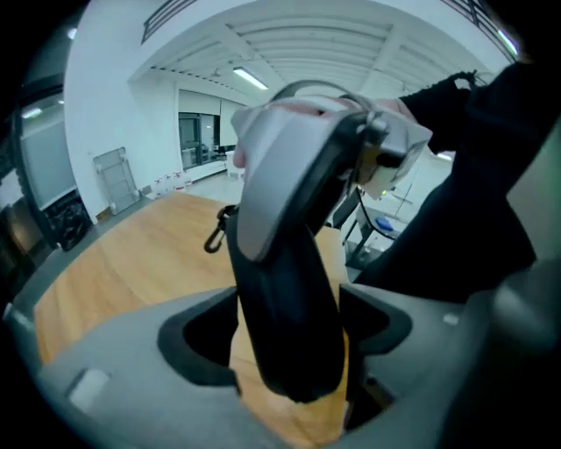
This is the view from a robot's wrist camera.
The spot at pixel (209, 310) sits 5cm from the camera.
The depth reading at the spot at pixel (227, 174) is 381cm.
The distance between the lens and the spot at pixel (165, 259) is 31cm.
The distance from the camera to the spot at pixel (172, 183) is 224cm.
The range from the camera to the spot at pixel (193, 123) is 258cm.
